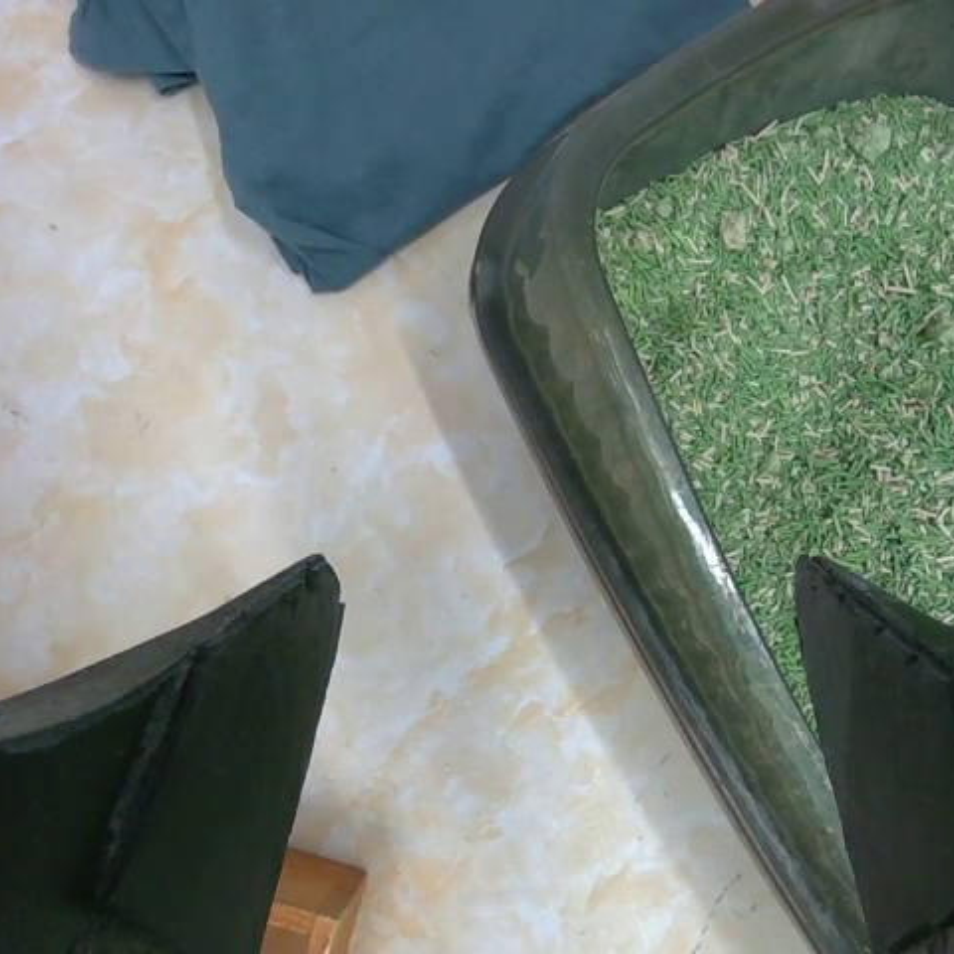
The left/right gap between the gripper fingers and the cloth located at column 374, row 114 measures 7.8 centimeters left.
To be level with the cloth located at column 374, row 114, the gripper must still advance 22.5 centimeters.
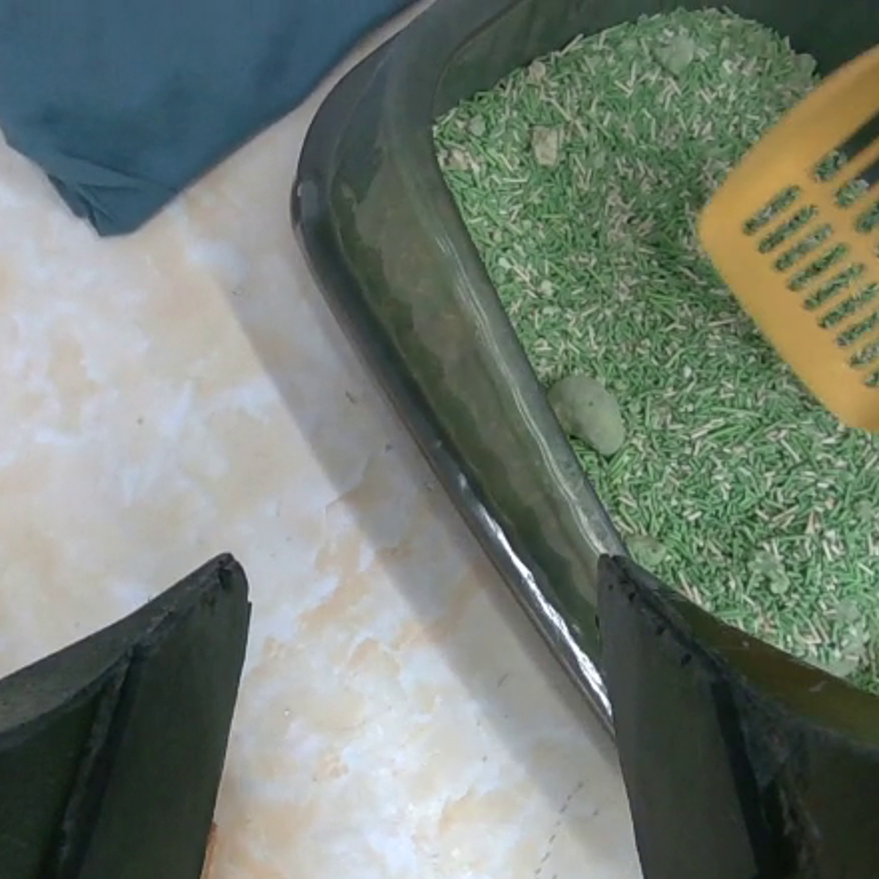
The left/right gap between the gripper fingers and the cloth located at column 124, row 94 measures 11.0 centimeters left.
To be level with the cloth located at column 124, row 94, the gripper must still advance 20.7 centimeters.
